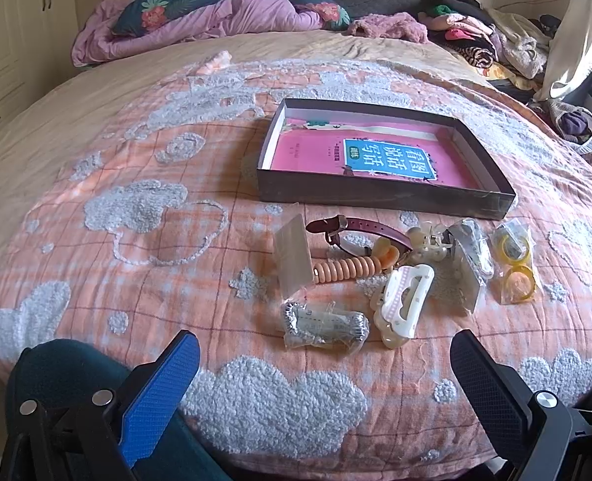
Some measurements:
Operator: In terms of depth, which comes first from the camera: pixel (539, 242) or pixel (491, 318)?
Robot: pixel (491, 318)
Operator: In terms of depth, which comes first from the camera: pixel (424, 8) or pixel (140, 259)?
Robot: pixel (140, 259)
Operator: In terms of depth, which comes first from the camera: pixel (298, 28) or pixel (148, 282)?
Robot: pixel (148, 282)
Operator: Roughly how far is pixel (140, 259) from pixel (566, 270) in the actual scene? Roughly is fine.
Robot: 49 cm
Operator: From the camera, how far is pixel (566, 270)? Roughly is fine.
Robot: 26 cm
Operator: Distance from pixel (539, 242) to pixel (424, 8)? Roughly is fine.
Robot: 209 cm
